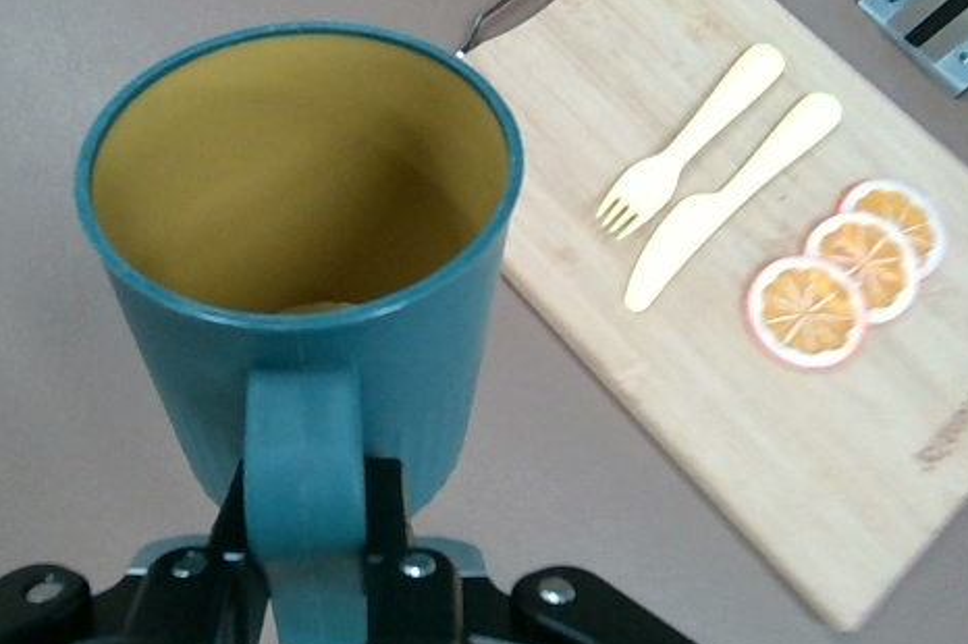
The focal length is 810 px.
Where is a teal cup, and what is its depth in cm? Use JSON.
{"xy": [296, 192], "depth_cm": 20.8}
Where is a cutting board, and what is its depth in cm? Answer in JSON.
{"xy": [842, 468], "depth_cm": 38.2}
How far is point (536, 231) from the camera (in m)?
0.416
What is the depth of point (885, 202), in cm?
42.6
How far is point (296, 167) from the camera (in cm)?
20.2
